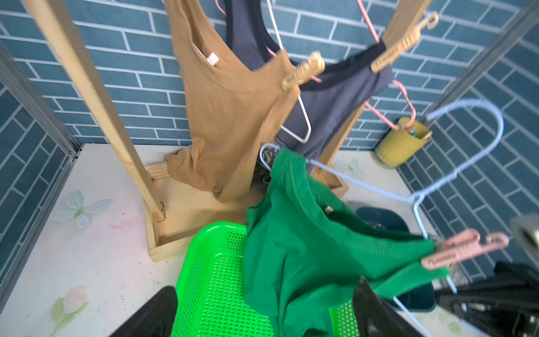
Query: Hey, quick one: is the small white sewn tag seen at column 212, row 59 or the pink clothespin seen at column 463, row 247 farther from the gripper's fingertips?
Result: The small white sewn tag
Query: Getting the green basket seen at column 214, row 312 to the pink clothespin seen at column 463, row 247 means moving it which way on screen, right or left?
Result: Right
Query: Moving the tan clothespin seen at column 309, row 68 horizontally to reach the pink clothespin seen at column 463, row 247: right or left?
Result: Right
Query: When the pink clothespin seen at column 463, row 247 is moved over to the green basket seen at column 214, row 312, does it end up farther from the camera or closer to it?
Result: Farther
